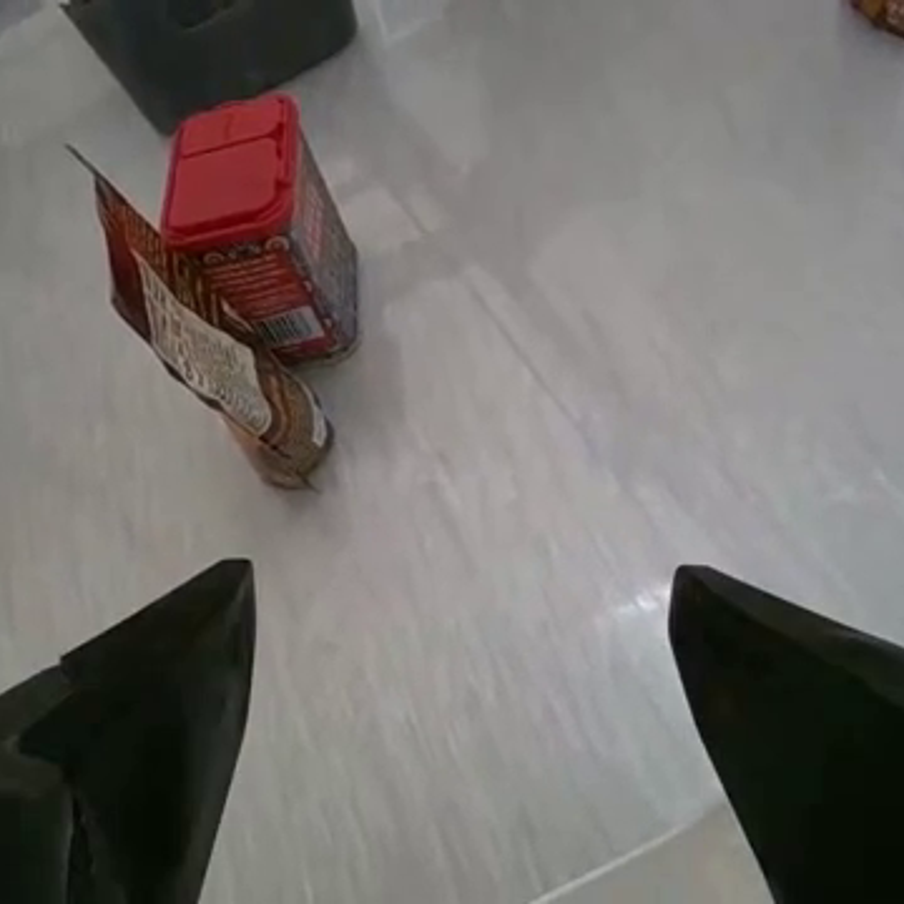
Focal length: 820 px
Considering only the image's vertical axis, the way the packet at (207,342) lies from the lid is down.
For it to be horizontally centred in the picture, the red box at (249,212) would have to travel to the right.
